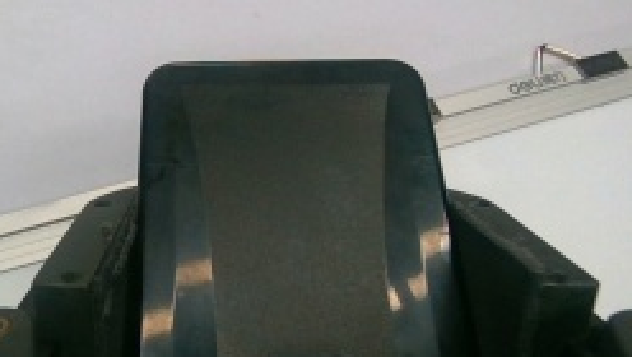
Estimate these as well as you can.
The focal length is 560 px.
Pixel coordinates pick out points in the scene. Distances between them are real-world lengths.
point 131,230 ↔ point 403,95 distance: 2 in
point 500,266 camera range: 3 in
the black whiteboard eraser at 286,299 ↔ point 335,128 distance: 1 in
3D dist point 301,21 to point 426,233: 6 in
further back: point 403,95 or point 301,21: point 301,21
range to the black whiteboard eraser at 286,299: 3 in
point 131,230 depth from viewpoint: 3 in
